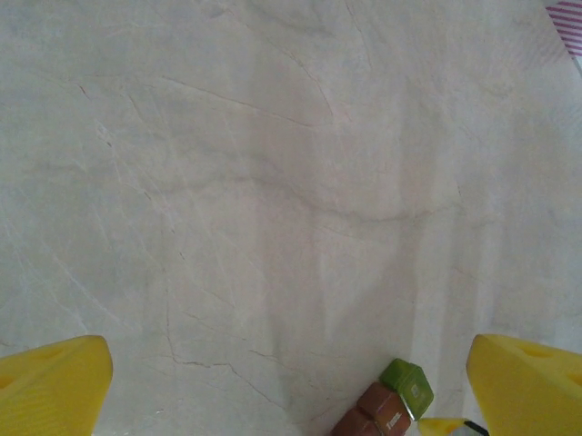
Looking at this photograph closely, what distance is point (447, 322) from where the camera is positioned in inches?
13.35

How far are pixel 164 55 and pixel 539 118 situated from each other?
0.421m

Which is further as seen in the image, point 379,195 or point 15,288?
point 379,195

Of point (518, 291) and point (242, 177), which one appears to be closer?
point (242, 177)

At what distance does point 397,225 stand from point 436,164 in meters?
0.072

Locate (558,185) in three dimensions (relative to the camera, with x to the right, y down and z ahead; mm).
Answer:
(342, -42, 443)

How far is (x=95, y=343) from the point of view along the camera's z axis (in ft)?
0.286

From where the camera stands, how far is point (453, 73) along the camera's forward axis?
323 mm

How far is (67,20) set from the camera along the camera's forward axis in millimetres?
170

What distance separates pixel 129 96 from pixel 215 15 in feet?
0.234

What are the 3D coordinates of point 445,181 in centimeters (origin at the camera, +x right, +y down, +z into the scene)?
(14.6, -3.5, 32.5)

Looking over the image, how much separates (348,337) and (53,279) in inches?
7.91

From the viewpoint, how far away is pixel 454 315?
13.53 inches

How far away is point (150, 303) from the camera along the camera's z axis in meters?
0.197

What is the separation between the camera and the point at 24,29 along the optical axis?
162 millimetres

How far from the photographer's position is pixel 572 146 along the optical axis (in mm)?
457

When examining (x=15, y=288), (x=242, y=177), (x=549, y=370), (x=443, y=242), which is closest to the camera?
(x=549, y=370)

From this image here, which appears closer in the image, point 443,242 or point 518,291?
point 443,242

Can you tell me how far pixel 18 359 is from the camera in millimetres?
75

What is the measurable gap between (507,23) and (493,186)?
0.557 ft

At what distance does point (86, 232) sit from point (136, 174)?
3.8 cm

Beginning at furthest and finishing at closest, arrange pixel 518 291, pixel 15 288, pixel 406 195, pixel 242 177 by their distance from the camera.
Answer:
pixel 518 291 > pixel 406 195 > pixel 242 177 > pixel 15 288

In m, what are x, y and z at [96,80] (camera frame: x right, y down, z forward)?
(-0.095, -0.070, 0.178)
